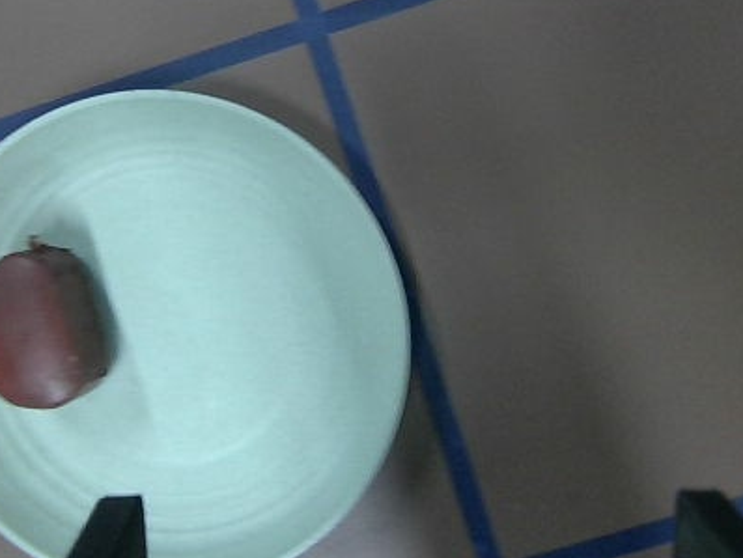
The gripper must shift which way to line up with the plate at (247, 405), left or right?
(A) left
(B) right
(A)
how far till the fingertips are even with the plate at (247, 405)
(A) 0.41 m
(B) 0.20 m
(B)
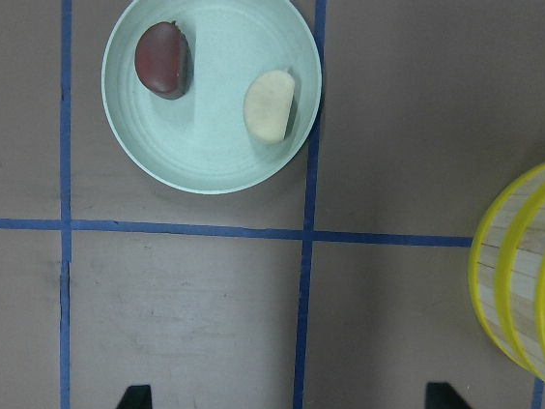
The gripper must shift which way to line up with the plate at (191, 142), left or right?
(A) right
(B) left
(B)
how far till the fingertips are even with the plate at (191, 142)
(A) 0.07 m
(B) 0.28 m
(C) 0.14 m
(B)
